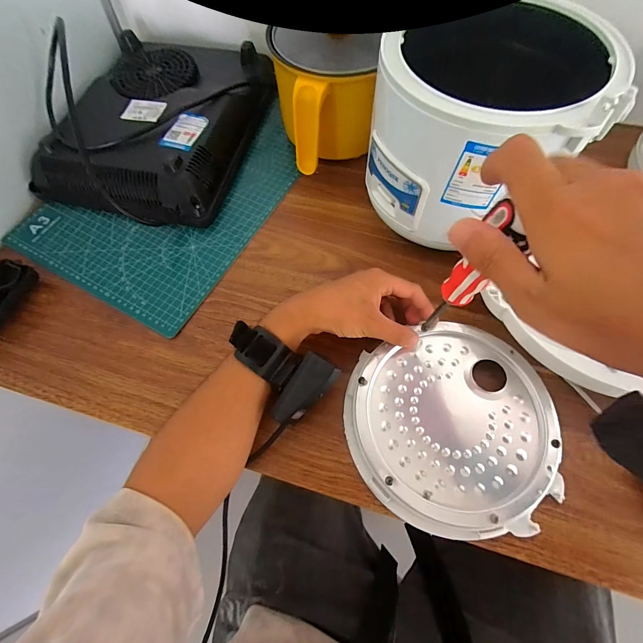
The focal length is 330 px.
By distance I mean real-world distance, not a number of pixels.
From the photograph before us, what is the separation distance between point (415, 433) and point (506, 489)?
86 mm

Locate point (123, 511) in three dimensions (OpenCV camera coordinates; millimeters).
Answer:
(-149, 144, 248)

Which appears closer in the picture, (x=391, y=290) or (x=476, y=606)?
(x=391, y=290)

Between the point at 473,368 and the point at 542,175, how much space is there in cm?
22.2

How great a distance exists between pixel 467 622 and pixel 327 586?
0.17 meters

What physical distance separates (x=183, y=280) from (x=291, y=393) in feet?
0.70

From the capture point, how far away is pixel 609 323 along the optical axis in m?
0.14

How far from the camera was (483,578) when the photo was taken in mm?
426

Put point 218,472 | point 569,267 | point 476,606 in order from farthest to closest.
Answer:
point 476,606 → point 218,472 → point 569,267

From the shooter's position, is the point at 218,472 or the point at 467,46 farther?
the point at 467,46

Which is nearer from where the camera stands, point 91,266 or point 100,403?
point 100,403

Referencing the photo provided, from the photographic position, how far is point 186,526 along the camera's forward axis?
0.27m

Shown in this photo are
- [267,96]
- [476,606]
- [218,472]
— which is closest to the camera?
[218,472]

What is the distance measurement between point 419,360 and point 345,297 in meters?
0.11

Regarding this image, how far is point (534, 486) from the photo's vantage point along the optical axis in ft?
0.93

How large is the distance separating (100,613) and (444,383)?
30.9 cm

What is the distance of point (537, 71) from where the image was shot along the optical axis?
342 millimetres

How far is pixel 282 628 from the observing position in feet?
1.23

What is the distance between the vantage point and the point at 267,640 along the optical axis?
1.185 ft

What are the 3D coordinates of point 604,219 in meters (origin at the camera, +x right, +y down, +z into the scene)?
(0.117, -0.042, 0.137)

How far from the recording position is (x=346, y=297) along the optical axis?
30.6 centimetres

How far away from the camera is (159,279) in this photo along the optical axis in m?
0.40

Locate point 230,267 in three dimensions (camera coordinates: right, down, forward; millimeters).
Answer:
(-113, -67, 410)
